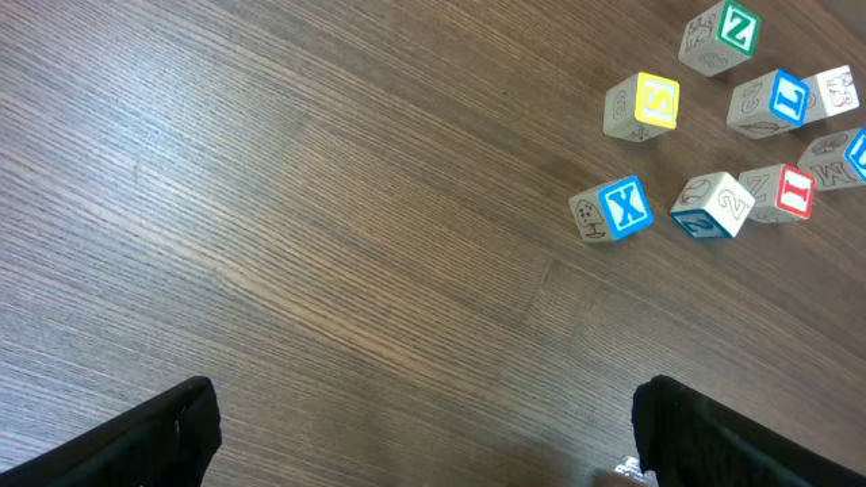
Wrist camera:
Prompt: To move the view from the blue-edged cube @ (612,210) over to the pale cube @ (767,108), should the camera pan right or left?
A: right
B: left
Response: A

Prompt: If you spun the picture half a turn, which of the blue-edged cube @ (612,210) or the pale cube @ (767,108) would sit higher in the frame?
A: the blue-edged cube
B: the pale cube
Response: A

Prompt: If the blue-edged cube @ (612,210) were exchanged with the pale cube @ (767,108), would the blue-edged cube @ (612,210) have to travel rightward in the camera's view?
A: no
B: yes
Response: B

